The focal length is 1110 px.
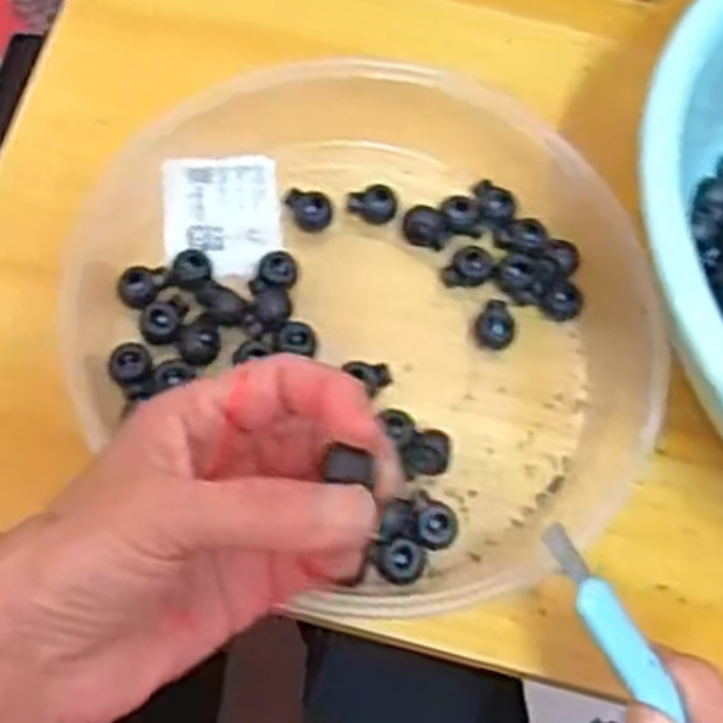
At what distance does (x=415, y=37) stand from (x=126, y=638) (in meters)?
0.357

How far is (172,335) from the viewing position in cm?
43.7

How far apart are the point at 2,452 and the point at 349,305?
0.156 meters

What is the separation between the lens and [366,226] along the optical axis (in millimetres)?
481

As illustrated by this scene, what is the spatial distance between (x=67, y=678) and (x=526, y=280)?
261 millimetres

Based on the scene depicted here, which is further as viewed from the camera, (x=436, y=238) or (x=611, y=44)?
(x=611, y=44)

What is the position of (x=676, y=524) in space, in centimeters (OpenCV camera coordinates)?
(12.1, 6.2, 45.5)

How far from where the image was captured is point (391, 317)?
1.534 ft

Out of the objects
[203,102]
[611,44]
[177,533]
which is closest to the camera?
[177,533]

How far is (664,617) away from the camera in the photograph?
44.3 cm

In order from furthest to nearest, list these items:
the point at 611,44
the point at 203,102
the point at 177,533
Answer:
the point at 611,44 > the point at 203,102 > the point at 177,533

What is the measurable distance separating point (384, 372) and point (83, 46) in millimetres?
217

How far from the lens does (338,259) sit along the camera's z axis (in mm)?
474

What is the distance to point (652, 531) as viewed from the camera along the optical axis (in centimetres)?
44.9

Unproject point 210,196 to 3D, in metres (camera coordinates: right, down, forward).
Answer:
(-0.066, -0.072, 0.477)

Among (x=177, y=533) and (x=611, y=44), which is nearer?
(x=177, y=533)

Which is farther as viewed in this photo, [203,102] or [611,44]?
[611,44]

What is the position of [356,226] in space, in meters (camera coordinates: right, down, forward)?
(-0.003, -0.059, 0.481)

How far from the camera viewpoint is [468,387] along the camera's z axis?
466mm

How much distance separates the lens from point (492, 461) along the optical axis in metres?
0.453

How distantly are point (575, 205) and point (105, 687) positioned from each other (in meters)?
0.283

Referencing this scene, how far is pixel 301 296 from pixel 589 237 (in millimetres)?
123

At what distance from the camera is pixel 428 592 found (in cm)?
42.6
